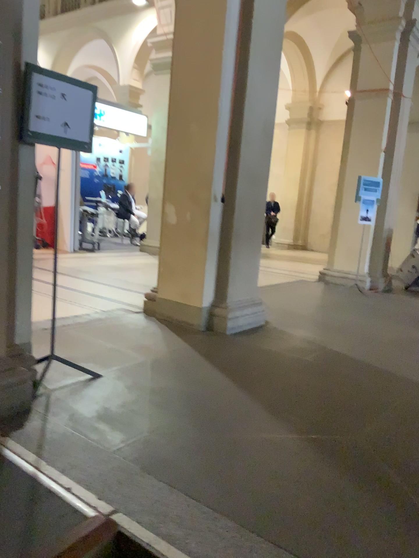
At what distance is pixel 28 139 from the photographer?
250cm

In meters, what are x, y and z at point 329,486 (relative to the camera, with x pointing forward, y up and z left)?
(2.01, -0.91, -0.52)

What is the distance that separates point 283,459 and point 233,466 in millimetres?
259

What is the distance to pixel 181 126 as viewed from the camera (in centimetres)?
429

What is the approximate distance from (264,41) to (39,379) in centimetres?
334

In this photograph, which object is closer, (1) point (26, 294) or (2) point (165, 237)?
(1) point (26, 294)

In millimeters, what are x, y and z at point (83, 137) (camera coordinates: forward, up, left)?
(2793, 845, 768)

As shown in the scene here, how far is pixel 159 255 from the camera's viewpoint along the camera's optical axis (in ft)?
15.2

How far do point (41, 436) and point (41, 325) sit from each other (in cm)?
178

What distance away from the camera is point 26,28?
8.15ft

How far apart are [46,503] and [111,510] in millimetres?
253

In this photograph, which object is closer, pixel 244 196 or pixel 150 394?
pixel 150 394

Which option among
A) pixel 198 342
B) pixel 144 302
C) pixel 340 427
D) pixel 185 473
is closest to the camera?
pixel 185 473

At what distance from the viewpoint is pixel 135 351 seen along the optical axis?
11.8 ft

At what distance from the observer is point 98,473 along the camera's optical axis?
6.40 feet

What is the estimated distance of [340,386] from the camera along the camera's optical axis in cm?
320

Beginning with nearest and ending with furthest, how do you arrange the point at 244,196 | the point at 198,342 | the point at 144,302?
the point at 198,342, the point at 244,196, the point at 144,302

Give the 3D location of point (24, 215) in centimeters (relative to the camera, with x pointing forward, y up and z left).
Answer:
(260, 35, 105)

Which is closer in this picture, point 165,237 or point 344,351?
point 344,351

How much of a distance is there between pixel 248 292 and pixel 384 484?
2.74 m

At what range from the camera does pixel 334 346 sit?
13.7ft

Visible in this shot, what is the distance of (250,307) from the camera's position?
4.66m

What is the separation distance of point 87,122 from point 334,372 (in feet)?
8.02
